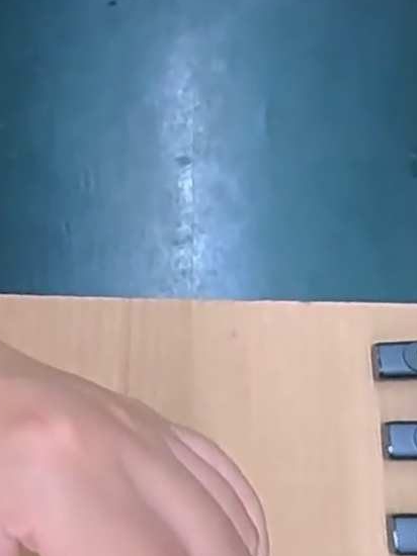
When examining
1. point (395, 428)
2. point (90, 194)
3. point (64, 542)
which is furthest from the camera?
point (90, 194)

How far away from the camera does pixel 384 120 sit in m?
0.324

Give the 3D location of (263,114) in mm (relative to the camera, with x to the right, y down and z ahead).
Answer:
(26, -77, 326)

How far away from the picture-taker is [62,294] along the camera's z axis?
298mm

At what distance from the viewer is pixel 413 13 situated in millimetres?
335

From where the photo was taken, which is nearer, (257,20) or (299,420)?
(299,420)

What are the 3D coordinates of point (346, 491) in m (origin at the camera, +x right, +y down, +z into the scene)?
(0.056, 0.087, 0.280)

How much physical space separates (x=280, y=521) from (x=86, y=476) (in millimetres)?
151

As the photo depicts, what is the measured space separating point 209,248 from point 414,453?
0.121 m

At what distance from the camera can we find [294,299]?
30.3 cm

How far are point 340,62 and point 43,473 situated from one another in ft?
0.831

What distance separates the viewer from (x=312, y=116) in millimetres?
326

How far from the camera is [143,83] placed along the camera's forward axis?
1.068ft

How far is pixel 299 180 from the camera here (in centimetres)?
32.0

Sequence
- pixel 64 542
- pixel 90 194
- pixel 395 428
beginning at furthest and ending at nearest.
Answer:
pixel 90 194 > pixel 395 428 > pixel 64 542

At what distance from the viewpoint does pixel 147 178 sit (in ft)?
1.033

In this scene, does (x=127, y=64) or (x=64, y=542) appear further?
(x=127, y=64)

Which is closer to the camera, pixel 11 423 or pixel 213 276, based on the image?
pixel 11 423

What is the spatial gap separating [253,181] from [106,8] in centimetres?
11.4

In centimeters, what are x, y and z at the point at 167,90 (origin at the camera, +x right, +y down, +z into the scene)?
(-2.0, -8.9, 32.5)

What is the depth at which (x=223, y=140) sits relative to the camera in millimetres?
321

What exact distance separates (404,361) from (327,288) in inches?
1.80

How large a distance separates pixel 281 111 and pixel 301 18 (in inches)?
1.94
